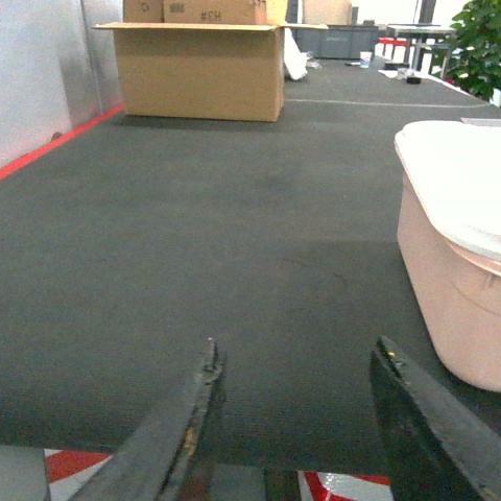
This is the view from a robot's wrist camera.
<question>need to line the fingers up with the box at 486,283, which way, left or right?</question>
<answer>right</answer>
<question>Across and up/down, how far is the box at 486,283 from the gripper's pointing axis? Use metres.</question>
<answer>right 0.157 m / down 0.097 m</answer>
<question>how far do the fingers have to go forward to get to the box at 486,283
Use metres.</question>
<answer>0.172 m</answer>
